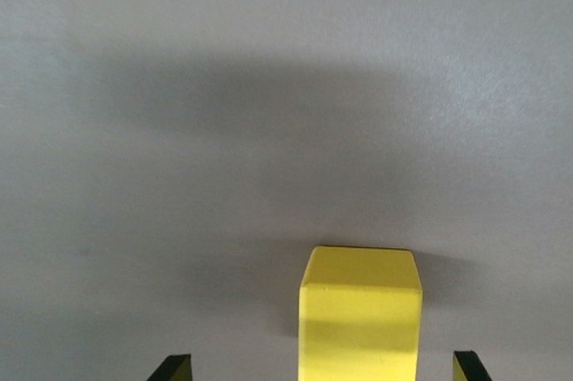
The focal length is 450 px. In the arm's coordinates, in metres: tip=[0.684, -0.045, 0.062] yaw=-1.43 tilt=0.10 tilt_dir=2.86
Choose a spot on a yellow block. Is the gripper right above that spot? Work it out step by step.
Yellow block: at (361, 292)
Where the gripper would land: (327, 335)
Error right in the image ≈ 0.014 m
Error up in the image ≈ 0.018 m
Image right, in the arm's axes = (cos(yaw), sin(yaw)) = (cos(-1.43), sin(-1.43)) = (0.140, -0.990)
Image up, in the arm's axes = (-sin(yaw), cos(yaw)) = (0.990, 0.140)
Move = error right * image right + error up * image up = 0.014 * (0.140, -0.990) + 0.018 * (0.990, 0.140) = (0.020, -0.011) m
New position = tip + move = (0.684, -0.045) + (0.020, -0.011) = (0.704, -0.056) m
Length of the move = sqrt(0.020^2 + (-0.011)^2) = 0.023 m
Lined up (within 0.02 m)? 0.023 >= 0.02, so no
